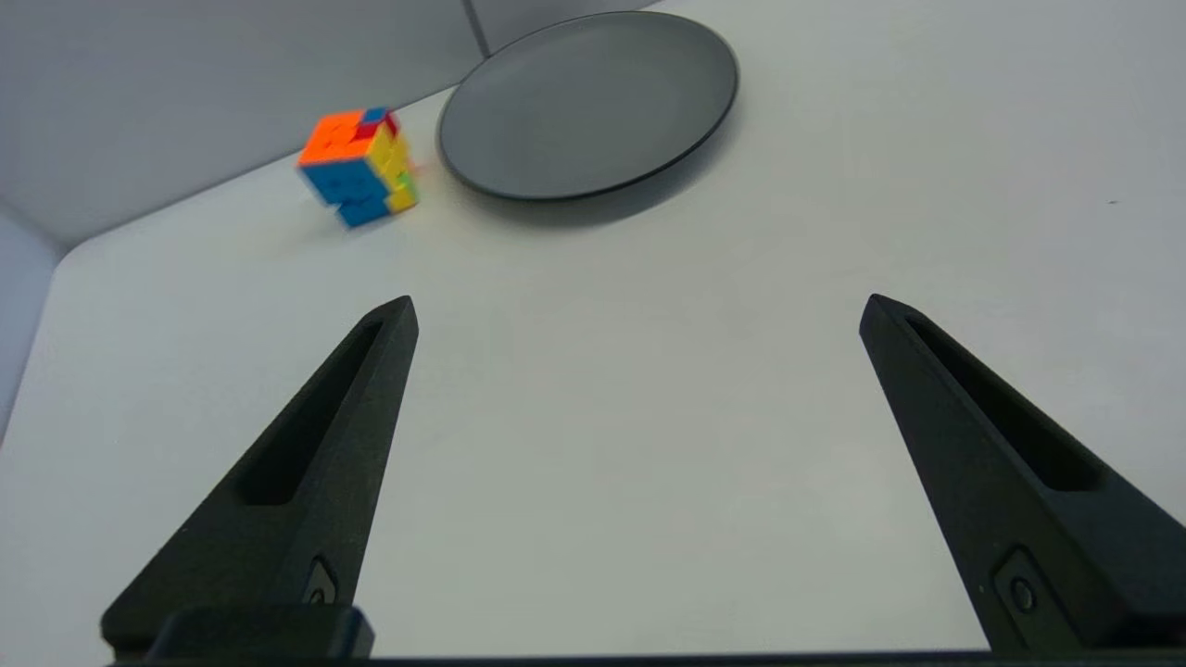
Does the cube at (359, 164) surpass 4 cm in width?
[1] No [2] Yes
[2] Yes
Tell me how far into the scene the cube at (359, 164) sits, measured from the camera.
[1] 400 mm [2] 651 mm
[1] 400 mm
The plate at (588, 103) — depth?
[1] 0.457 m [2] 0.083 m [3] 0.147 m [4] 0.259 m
[1] 0.457 m
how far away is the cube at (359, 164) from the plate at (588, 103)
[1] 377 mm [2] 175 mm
[2] 175 mm
